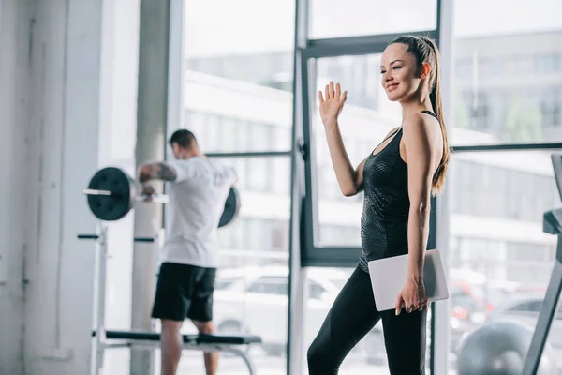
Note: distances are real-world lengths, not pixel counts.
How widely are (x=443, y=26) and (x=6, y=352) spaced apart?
304 centimetres

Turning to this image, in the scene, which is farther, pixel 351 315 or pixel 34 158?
pixel 34 158

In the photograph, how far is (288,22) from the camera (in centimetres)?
442

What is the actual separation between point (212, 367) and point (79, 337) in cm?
92

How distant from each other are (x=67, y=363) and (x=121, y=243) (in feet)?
2.43

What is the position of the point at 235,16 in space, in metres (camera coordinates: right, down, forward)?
(-0.27, -1.01, 4.64)

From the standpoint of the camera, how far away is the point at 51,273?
15.0 ft

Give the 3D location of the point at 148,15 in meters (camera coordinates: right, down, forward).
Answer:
(-0.81, -1.05, 4.77)

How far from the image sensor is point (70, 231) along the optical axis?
4523 millimetres

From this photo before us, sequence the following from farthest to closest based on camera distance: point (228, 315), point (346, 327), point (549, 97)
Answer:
point (228, 315) → point (549, 97) → point (346, 327)

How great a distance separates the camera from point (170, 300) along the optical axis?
3689 millimetres

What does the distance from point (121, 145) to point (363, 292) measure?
9.42 ft

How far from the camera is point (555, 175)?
9.86 feet

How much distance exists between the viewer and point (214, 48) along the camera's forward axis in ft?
15.4

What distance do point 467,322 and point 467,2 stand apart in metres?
5.79

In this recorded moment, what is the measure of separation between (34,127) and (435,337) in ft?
8.54

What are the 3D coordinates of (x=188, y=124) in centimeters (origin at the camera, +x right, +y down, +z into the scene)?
(-56, -38, 473)

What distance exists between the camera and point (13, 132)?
458 centimetres

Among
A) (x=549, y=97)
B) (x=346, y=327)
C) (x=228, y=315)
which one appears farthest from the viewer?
(x=228, y=315)

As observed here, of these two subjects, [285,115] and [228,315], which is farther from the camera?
[228,315]

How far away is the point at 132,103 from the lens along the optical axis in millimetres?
4648

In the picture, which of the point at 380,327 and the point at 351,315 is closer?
the point at 351,315

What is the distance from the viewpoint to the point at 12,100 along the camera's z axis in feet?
15.0
